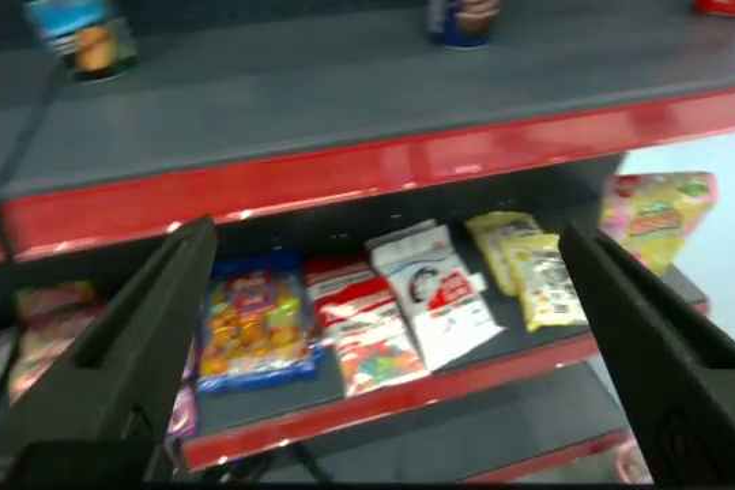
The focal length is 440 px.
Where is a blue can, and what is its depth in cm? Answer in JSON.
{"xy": [459, 36], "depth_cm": 45.4}
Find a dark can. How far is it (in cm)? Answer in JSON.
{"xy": [80, 27], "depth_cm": 39.4}
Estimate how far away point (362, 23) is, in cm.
52.3
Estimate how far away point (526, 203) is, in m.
0.88
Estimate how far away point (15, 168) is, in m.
0.32
